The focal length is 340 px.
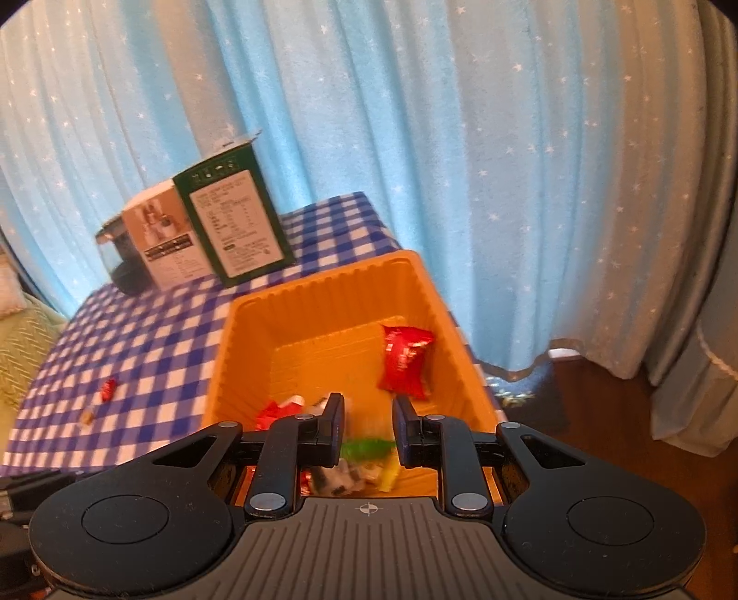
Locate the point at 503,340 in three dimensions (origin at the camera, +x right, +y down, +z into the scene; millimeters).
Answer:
(413, 65, 997)

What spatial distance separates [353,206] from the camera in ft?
2.14

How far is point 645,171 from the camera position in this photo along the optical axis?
1.965ft

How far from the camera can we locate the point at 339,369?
1.132ft

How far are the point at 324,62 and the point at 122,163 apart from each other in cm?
61.4

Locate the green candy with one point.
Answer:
(367, 447)

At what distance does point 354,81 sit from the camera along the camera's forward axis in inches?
22.35

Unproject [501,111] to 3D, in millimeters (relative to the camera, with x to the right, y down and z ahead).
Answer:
(271, -426, 575)

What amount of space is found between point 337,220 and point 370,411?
415 mm

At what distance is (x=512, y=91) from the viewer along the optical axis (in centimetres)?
53.8

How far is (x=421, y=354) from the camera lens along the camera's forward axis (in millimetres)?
280

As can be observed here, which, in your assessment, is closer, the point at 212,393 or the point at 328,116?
the point at 212,393

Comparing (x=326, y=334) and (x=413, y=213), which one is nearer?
(x=326, y=334)

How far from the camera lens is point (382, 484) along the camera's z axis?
0.23 metres

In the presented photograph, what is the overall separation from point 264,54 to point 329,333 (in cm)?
64.7

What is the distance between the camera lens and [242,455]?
8.3 centimetres

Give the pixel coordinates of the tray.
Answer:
[240, 333]

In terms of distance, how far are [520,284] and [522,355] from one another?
28.6 cm

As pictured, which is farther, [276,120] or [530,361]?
[530,361]
